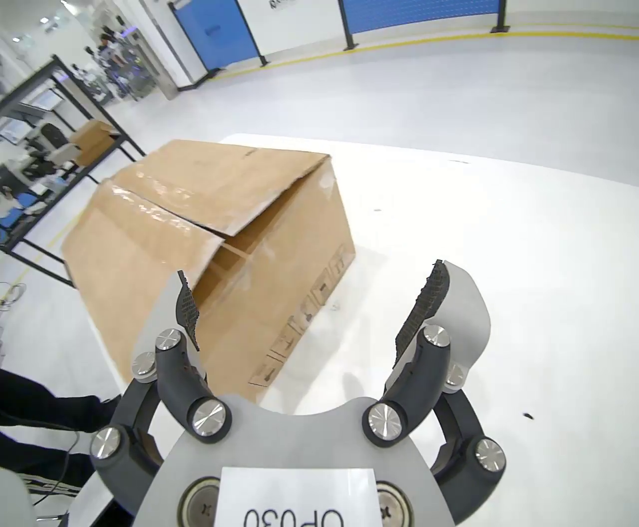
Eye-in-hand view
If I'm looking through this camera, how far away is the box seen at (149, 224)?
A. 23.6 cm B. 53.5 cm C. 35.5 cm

A.

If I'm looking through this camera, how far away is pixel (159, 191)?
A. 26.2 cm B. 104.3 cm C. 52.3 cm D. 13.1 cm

A.

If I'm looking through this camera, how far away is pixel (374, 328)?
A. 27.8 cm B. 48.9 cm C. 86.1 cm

A.

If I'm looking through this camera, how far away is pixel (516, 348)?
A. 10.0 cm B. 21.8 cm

B.

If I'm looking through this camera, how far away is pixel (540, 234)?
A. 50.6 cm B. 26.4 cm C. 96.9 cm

B.

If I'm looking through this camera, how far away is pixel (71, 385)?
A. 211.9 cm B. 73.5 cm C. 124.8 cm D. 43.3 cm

C.

